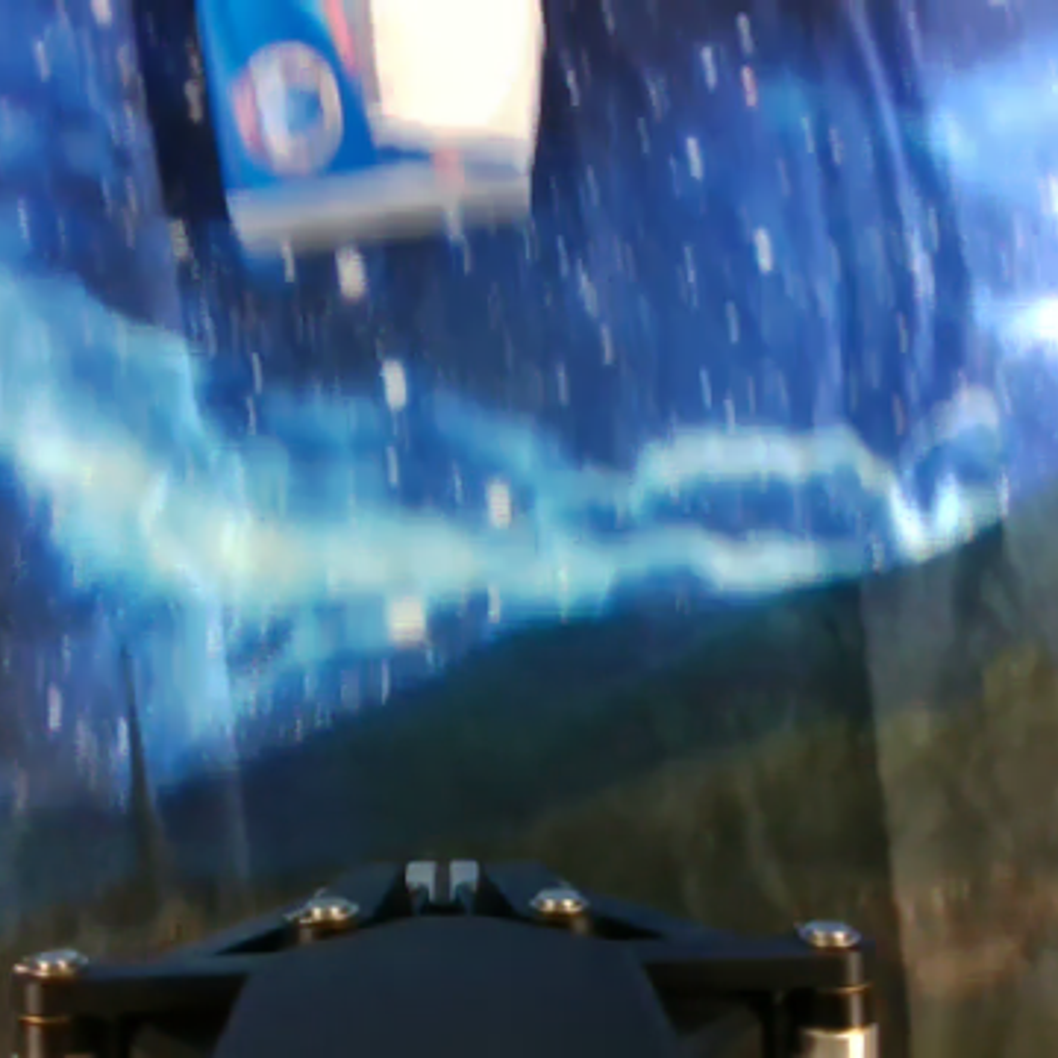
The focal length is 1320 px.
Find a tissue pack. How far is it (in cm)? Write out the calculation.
Pixel: (371, 92)
Edge pixels: (216, 126), (536, 126)
Size in pixels = 536 - 216 = 320 px
Real size ~ 9.6 cm
Depth = focal length * real size / size in pixels = 1320 * 9.6 / 320 = 39.6 cm
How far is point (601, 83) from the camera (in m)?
0.443
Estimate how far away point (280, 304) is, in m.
0.442
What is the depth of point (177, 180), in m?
0.441
